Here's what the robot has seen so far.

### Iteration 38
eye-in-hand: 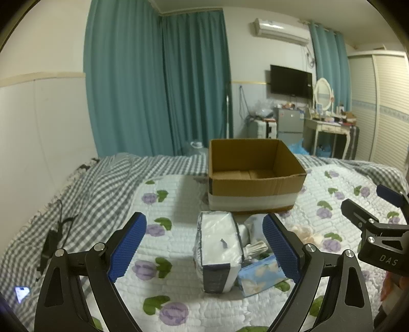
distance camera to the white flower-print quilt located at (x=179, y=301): 18.2 centimeters
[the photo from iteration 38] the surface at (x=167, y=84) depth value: 191.1 centimeters

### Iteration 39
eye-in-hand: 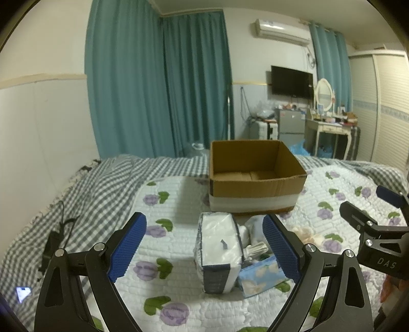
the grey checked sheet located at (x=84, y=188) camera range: 48.9 centimeters
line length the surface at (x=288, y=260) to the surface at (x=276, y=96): 235.4 centimeters
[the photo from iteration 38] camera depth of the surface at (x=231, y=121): 214.3 centimeters
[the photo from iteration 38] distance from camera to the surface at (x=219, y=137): 230.9 centimeters
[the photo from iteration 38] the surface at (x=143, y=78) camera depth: 129.6 centimeters
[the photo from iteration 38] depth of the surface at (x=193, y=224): 35.7 centimeters
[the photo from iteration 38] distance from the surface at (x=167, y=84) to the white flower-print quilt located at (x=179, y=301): 228.3 centimeters
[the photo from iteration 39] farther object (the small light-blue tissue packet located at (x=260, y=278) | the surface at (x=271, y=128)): The surface at (x=271, y=128)
